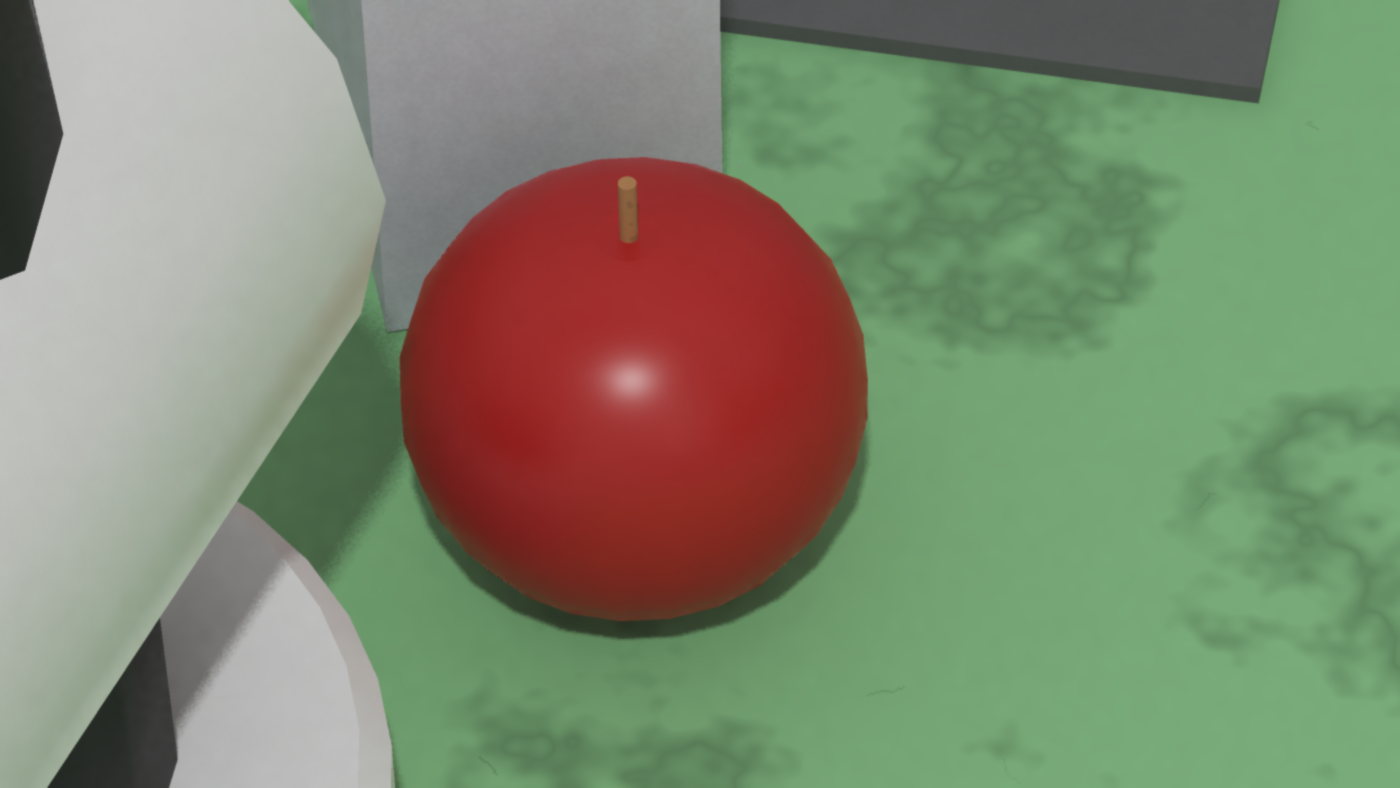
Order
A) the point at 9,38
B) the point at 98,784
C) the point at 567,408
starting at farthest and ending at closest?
the point at 567,408 → the point at 98,784 → the point at 9,38

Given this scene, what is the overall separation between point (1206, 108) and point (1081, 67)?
2.0 centimetres

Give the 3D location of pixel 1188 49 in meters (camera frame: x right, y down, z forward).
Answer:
(0.075, -0.053, 0.884)

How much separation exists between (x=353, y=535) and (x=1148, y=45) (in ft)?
0.498

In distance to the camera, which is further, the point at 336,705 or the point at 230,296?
the point at 336,705

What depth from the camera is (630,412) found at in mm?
770

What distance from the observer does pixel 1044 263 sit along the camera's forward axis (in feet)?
2.816

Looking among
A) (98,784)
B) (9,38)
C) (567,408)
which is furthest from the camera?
(567,408)

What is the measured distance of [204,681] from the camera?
760mm

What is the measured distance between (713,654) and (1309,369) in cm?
10.2

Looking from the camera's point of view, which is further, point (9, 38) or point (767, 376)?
point (767, 376)

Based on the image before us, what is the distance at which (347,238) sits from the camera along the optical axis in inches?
27.88

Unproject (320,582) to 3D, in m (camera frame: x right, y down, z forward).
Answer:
(-0.051, 0.025, 0.776)

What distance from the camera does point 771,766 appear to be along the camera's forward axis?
794mm

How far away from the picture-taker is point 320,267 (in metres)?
0.703

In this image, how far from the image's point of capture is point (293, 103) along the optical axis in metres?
0.694

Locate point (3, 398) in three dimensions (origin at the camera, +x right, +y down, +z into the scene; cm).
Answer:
(-7.8, 0.1, 65.3)

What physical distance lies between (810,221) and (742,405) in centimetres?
9.6

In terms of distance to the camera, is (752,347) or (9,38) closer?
(9,38)

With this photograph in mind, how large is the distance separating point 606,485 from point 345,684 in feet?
0.146

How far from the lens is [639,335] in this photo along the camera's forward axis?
771 millimetres

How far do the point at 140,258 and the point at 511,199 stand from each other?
128 mm

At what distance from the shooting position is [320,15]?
0.877m
